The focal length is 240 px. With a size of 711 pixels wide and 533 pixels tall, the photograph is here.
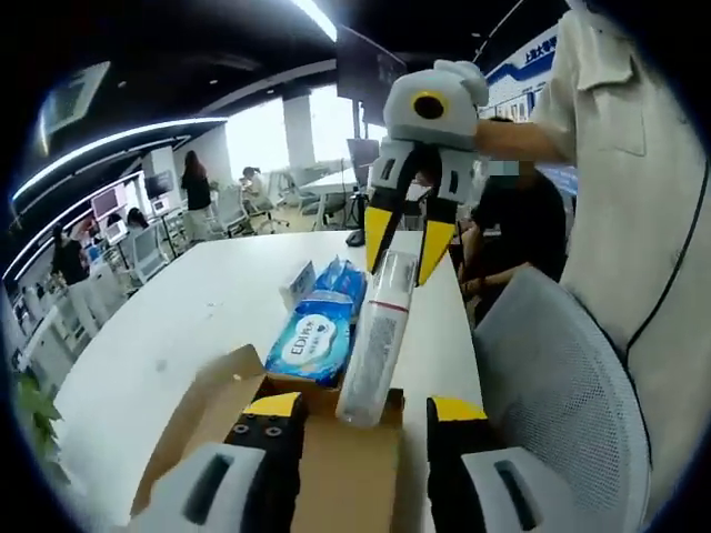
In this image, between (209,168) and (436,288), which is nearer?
(436,288)

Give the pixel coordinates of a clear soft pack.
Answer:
(376, 344)

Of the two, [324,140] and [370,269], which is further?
[324,140]

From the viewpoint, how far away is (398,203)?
166mm

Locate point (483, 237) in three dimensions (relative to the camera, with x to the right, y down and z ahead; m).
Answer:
(0.599, -0.266, 1.075)

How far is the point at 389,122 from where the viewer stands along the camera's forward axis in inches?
6.04

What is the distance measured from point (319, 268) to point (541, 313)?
1.721 feet

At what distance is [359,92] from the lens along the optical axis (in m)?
0.636

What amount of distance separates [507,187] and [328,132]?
393.0cm

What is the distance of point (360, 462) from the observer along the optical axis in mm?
219

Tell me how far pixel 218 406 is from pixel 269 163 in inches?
190.17

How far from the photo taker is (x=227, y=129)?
344.9cm

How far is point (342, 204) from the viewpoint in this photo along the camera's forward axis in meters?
2.533

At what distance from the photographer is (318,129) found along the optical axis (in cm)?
355.3

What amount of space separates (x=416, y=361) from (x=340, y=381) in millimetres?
119

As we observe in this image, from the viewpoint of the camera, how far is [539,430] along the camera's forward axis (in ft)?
0.632

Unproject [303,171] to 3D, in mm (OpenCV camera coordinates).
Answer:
(-1093, -2038, 3595)

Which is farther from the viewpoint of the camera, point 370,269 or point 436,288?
point 436,288
